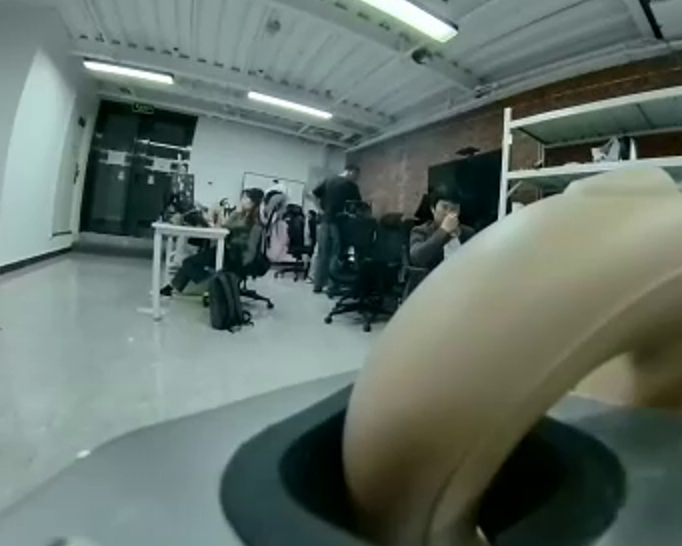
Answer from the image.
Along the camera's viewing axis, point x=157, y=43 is 293 centimeters out.
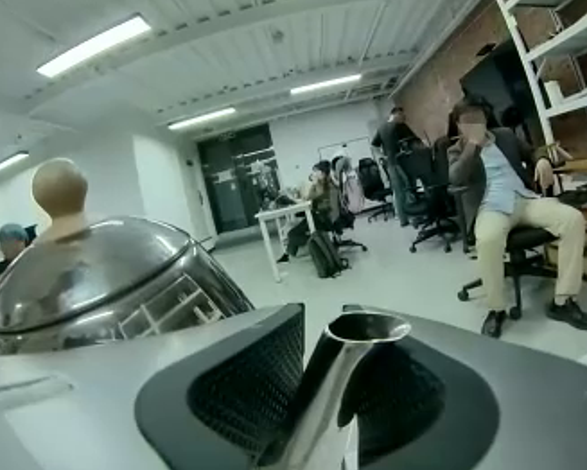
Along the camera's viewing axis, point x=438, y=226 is 258 centimeters out.
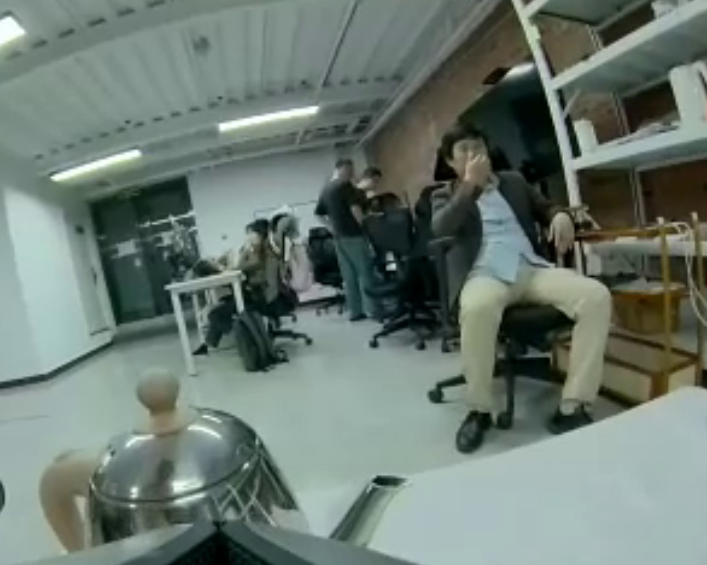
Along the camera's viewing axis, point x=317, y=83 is 432 centimeters out.
